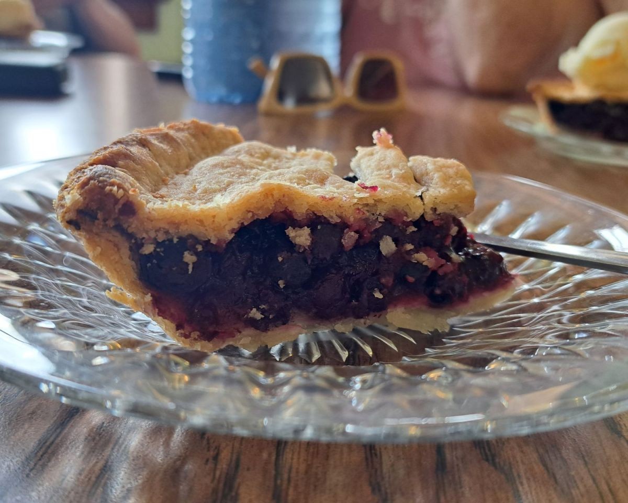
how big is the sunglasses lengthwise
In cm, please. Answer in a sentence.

At full length, the sunglasses measures close to 13.9 centimetres.

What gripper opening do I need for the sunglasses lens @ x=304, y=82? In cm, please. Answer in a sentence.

Side to side, the width of the sunglasses lens @ x=304, y=82 is about 5.4 centimetres.

